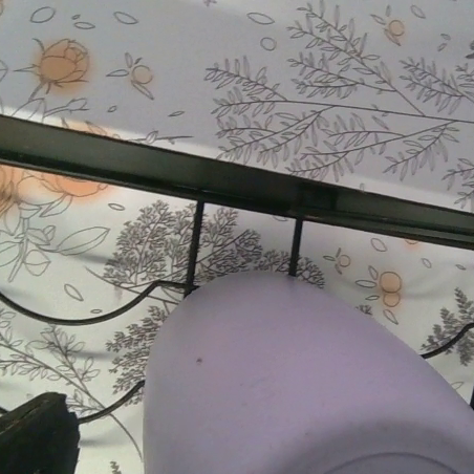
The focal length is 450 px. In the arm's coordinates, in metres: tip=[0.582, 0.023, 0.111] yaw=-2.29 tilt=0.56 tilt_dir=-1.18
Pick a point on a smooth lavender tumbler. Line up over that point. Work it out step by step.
Smooth lavender tumbler: pixel (303, 413)
Going straight down, the gripper lands at: (282, 415)
Offset right in the picture ≈ -0.005 m, ignoring height (the point only appears right of the landing spot because of the viewpoint)
Offset up in the picture ≈ 0.010 m
Picture right, in the arm's axes = (cos(yaw), sin(yaw)) = (cos(-2.29), sin(-2.29)) = (-0.659, -0.752)
Picture up, in the arm's axes = (-sin(yaw), cos(yaw)) = (0.752, -0.659)
Move = offset right × picture right + offset up × picture up = -0.005 × (-0.659, -0.752) + 0.010 × (0.752, -0.659) = (0.011, -0.003) m
Goal = tip + move = (0.582, 0.023) + (0.011, -0.003) = (0.593, 0.020) m
Length of the move = √(0.011² + (-0.003)²) = 0.011 m
Lined up already (within 0.02 m)? 0.011 < 0.02, so yes
